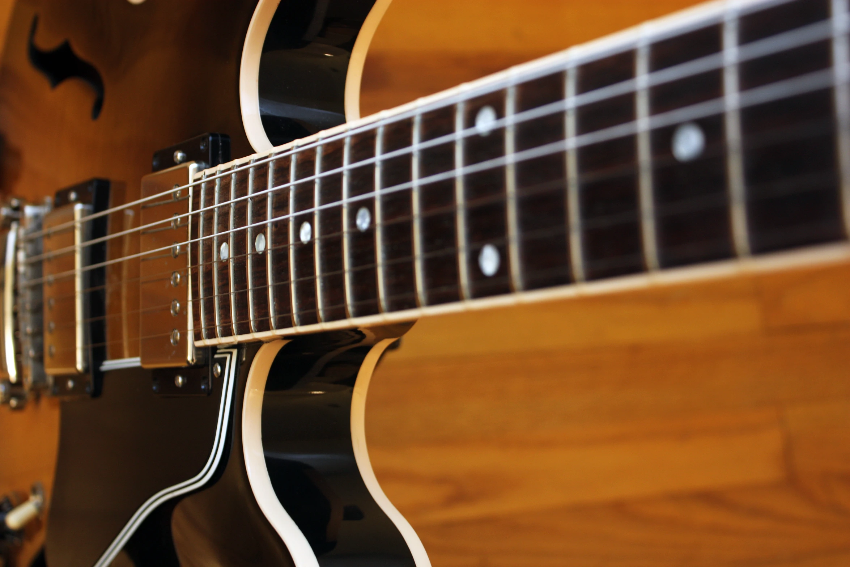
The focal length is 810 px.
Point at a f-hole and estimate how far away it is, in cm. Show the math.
Location: (66, 67)
Endpoints: (29, 38), (103, 98)
Apparent span = √((103 - 29)² + (98 - 38)²) = 95 px
True span ≈ 4.5 cm
Distance from the camera = focal length × true span / apparent span = 810 × 4.5 / 95 = 38.4 cm
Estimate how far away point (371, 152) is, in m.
0.220
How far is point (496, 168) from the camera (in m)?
0.189
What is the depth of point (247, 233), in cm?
25.5
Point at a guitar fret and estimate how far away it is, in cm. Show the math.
Location: (734, 134)
Endpoints: (729, 10), (740, 257)
Apparent span = √((740 - 729)² + (257 - 10)²) = 247 px
True span ≈ 4.7 cm
Distance from the camera = focal length × true span / apparent span = 810 × 4.7 / 247 = 15.4 cm
